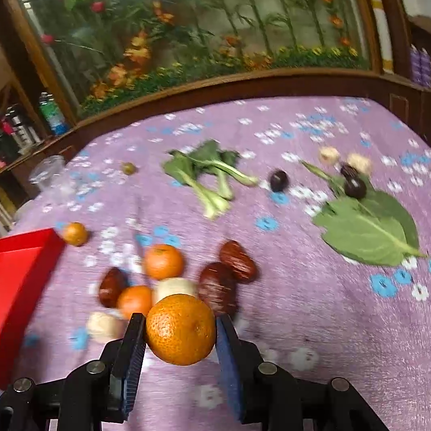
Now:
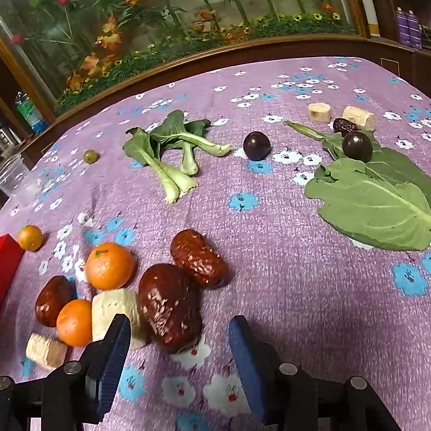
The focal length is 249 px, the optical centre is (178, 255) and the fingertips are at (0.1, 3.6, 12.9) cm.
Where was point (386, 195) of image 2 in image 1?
[371, 227]
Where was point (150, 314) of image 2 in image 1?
[209, 295]
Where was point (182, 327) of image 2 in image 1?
[230, 305]
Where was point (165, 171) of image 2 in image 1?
[204, 193]
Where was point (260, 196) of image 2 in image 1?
[279, 221]
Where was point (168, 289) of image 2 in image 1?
[220, 279]
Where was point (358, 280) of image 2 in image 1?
[346, 284]
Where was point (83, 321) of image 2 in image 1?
[146, 302]
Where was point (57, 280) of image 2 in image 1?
[115, 270]
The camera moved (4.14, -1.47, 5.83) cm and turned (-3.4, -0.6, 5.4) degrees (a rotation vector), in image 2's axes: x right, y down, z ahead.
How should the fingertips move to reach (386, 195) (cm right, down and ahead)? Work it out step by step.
In image 1: (371, 227)
Lens distortion: too large to triangulate
Estimated depth ~ 12.5 cm
Right of the camera ~ 14.7 cm
Down from the camera ~ -4.3 cm
From the fingertips = (right, down, depth) - fingertips = (14.7, -4.3, 12.5) - (0.1, 3.6, 12.9) = (14.6, -7.9, -0.4) cm
Between the fingers? no
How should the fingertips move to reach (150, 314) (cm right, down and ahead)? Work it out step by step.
In image 1: (209, 295)
Lens distortion: small
Without the rotation = (209, 295) rotated by (3.4, 0.6, -5.4) degrees = (214, 277)
Parallax in x = 214 - 150 = 64 px
Pixels from centre = 214 - 178 = 36 px
Depth = (focal length * move right - pixels from centre * move ahead) / parallax = (249 * 4.14 - 36 * 5.83) / 64 = (1030.86 - 209.88) / 64 = 820.98 / 64 = 12.8 cm
Right of the camera = (x - centre x) * depth / focal length = (150 - 178) * 12.8 / 249 = -1.4 cm
Down from the camera = (y - centre y) * depth / focal length = (314 - 255) * 12.8 / 249 = 3.0 cm
From the fingertips = (right, down, depth) - fingertips = (-1.4, 3.0, 12.8) - (0.1, 3.6, 12.9) = (-1.5, -0.6, -0.1) cm
Between the fingers? yes
